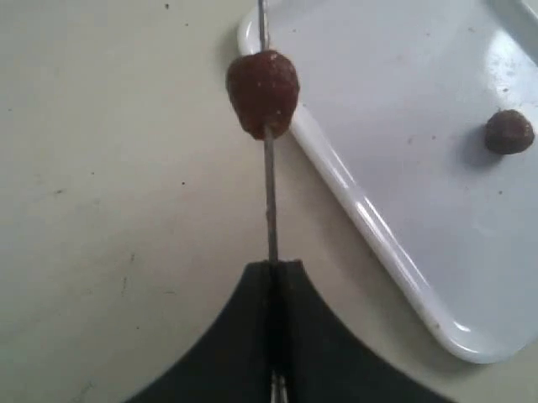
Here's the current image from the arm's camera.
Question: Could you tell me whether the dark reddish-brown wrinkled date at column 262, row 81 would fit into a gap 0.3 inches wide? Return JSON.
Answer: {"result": false}

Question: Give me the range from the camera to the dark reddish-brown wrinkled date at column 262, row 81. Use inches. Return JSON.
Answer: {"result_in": 4.3}

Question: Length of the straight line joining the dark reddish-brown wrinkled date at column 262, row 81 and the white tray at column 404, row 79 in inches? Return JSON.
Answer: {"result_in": 7.9}

